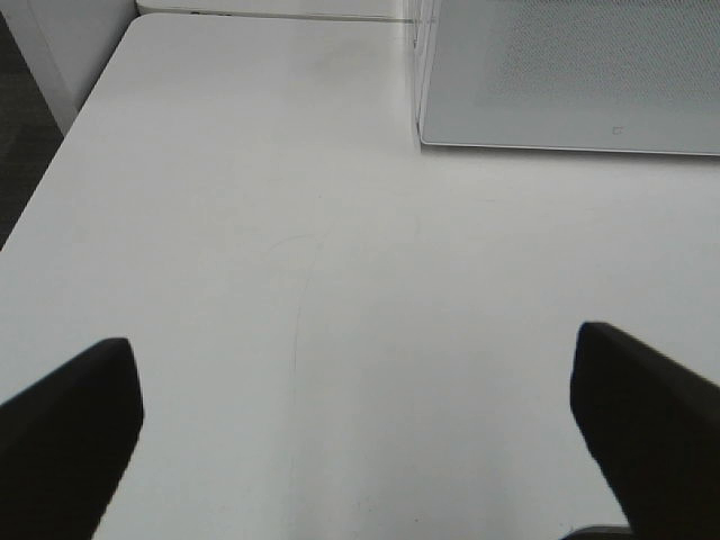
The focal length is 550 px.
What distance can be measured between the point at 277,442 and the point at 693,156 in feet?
1.536

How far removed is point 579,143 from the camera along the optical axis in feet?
1.716

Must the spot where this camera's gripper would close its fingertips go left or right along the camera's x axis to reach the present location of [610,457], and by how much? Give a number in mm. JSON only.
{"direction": "right", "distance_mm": 49}

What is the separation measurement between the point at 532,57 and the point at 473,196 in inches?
4.90

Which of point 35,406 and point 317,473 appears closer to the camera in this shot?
point 35,406

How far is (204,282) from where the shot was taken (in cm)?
43.8

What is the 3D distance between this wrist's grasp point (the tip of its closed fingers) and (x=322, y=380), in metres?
0.275

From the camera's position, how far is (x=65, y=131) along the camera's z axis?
0.595 meters

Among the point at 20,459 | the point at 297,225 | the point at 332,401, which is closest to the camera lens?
the point at 20,459

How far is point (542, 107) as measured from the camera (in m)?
0.492

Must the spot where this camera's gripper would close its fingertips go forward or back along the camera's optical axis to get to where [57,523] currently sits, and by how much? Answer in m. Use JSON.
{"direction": "back", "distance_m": 0.030}

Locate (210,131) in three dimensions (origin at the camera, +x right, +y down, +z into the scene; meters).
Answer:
(-0.147, -0.115, 0.558)

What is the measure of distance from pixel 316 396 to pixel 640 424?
300mm

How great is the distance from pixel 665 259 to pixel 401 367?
24.3 cm

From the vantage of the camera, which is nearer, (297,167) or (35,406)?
(35,406)

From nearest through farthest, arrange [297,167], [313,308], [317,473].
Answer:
[317,473] → [313,308] → [297,167]

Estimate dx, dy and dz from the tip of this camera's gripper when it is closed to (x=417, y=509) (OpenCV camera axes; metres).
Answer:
(0.036, 0.126, 0.214)

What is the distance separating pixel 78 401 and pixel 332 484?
0.904ft

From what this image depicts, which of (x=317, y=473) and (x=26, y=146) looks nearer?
(x=317, y=473)

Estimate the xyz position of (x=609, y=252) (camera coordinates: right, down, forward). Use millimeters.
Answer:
(208, 6, 464)

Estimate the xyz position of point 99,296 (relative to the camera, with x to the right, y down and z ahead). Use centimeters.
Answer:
(-19.8, 3.9, 42.8)

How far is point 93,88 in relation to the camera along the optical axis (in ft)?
1.968

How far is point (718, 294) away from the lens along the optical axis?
1.439ft

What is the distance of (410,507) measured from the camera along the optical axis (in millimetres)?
335

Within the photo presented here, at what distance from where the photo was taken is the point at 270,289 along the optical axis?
0.435m

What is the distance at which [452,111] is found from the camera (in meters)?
0.496

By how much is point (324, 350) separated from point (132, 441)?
0.941ft
